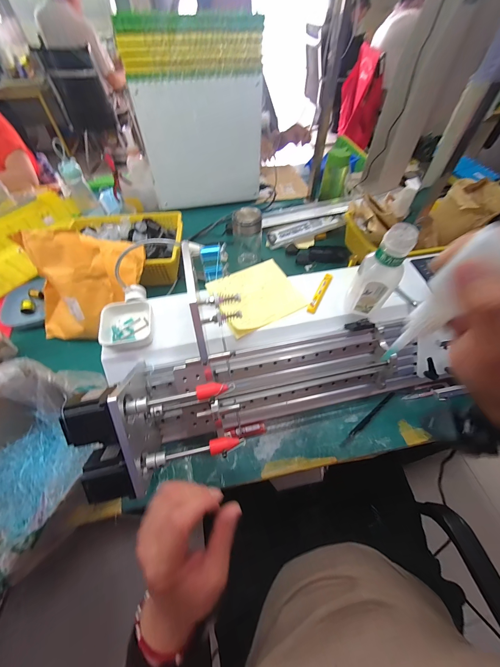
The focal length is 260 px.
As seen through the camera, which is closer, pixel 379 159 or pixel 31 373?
pixel 31 373

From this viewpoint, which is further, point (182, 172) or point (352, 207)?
point (182, 172)

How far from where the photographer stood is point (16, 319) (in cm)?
62.2

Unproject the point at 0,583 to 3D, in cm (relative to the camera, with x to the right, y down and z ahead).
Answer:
(-31.1, 31.1, 32.2)

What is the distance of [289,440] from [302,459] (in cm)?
4.0

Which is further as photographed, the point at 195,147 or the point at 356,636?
the point at 195,147

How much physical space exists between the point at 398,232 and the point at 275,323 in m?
0.226

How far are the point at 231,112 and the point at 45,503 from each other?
98.2cm

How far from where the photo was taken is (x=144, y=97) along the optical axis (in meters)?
0.669

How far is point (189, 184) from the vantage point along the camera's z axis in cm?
86.0

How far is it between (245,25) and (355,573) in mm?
1113

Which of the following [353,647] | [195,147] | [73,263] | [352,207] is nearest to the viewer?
[353,647]

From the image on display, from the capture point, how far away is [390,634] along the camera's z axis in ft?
0.914

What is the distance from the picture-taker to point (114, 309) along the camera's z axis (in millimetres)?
439

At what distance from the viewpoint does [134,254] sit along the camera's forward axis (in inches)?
23.41

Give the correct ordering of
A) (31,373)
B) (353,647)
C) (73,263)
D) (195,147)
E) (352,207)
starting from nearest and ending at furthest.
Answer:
(353,647)
(31,373)
(73,263)
(352,207)
(195,147)

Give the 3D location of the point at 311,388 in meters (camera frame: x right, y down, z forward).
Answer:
(0.109, 0.097, 0.459)

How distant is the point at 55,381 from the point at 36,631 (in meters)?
1.021

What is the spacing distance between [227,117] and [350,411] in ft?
2.785

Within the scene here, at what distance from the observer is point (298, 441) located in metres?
0.474

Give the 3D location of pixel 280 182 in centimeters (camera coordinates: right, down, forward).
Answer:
(12.2, -59.4, 102.1)

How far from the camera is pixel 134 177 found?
3.063ft

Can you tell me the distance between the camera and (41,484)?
0.404 meters
